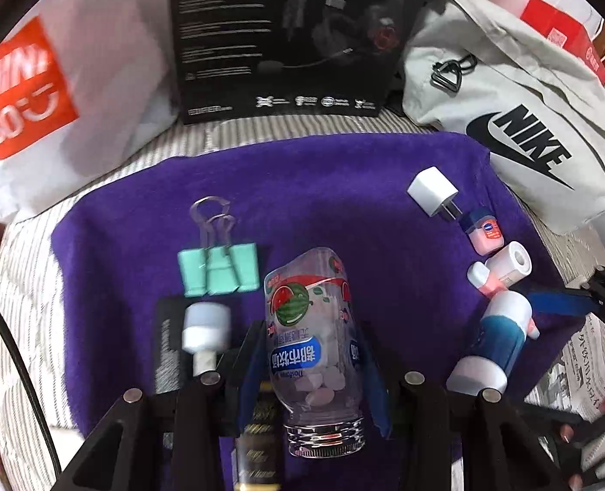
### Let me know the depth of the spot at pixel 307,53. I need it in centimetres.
18.6 centimetres.

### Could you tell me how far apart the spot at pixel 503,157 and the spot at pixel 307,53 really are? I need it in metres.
0.224 metres.

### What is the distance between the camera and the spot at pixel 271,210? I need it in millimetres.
174 millimetres.

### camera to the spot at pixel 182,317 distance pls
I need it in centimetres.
12.4 centimetres.

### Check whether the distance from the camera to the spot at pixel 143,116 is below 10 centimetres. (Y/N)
N.

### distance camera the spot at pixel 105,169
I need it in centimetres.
17.2 centimetres.

